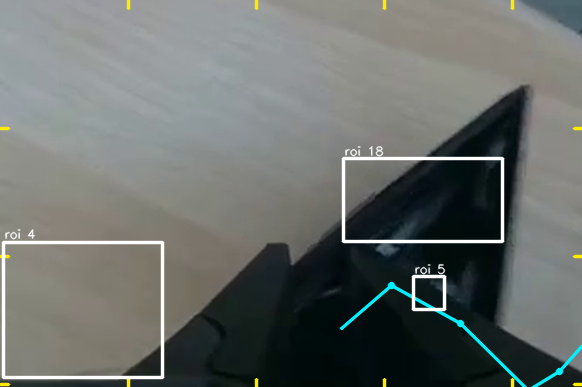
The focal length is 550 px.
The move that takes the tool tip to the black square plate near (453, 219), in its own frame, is 1.1 in to the right, 0.2 in up and 0.3 in forward.
